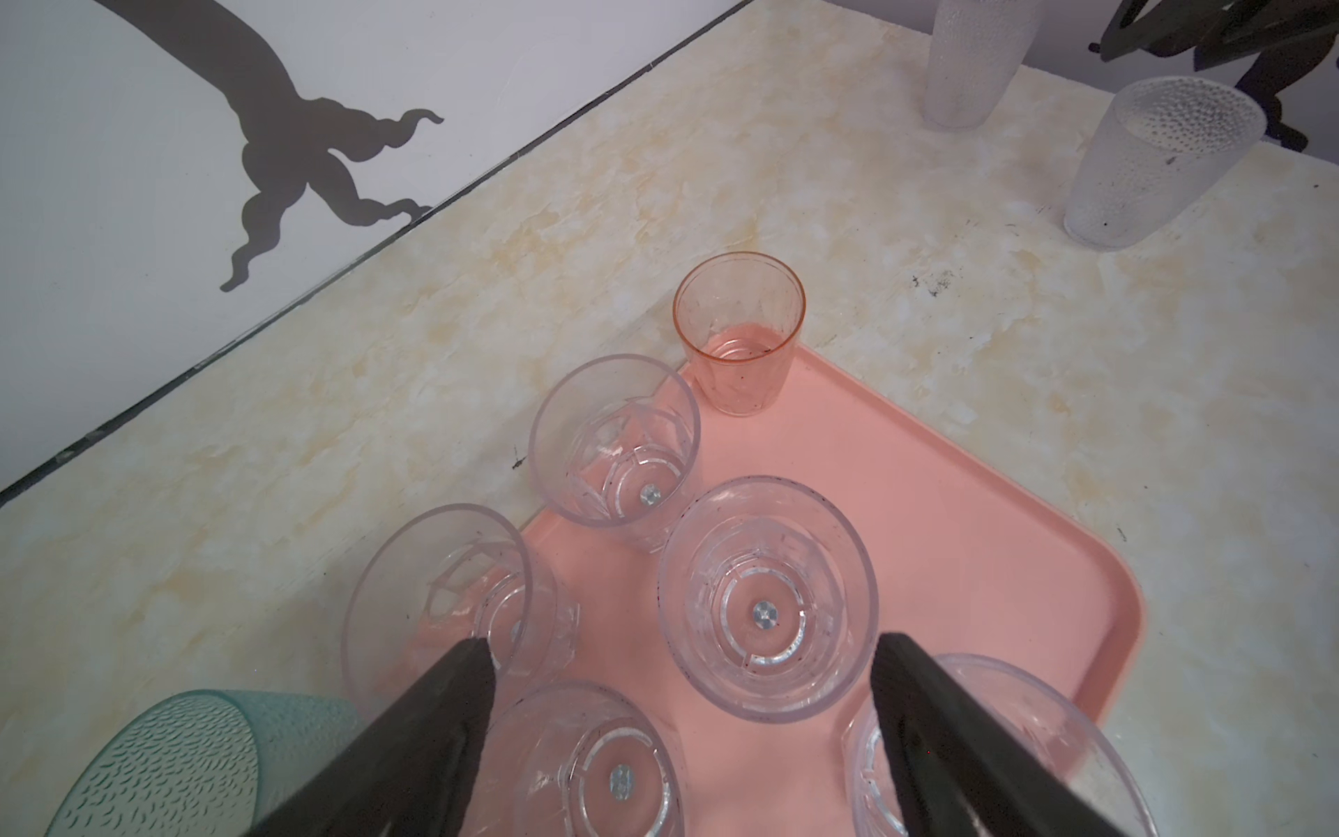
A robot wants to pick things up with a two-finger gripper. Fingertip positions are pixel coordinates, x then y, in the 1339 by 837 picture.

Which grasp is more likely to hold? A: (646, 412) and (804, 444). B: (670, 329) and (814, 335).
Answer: B

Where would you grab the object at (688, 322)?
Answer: [[666, 345], [816, 331]]

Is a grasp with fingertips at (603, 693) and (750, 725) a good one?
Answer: No

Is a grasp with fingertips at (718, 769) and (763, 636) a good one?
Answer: Yes

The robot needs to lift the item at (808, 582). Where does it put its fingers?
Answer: [[657, 656], [877, 667]]

